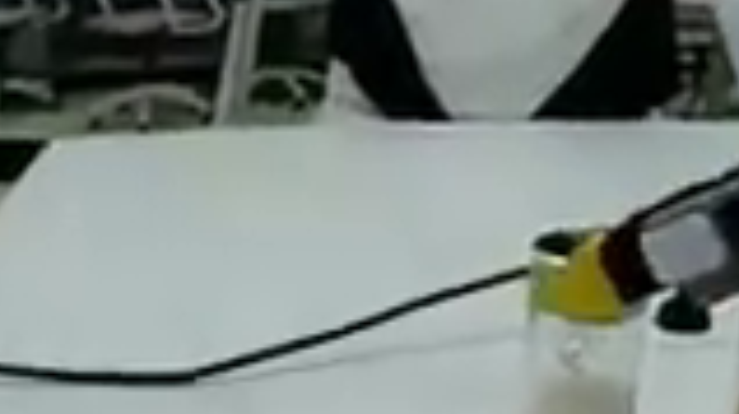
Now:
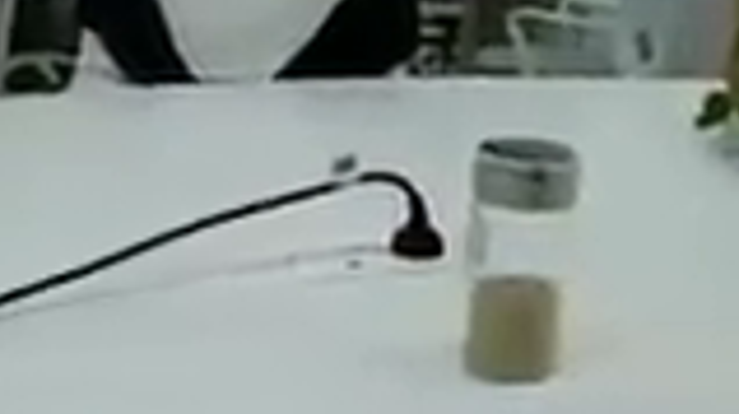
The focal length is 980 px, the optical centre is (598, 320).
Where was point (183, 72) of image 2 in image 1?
[436, 108]
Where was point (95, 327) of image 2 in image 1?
[339, 397]
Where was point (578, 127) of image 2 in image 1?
out of view
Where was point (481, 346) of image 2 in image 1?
out of view
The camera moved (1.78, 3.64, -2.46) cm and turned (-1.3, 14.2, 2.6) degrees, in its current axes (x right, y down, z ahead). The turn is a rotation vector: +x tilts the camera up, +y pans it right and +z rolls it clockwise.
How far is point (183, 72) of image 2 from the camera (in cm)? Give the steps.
In image 1: (436, 108)
Lens distortion: too large to triangulate
Depth by eye ≈ 116.4 cm
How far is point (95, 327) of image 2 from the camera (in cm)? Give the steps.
In image 1: (339, 397)
Lens distortion: too large to triangulate
Depth by eye ≈ 50.8 cm
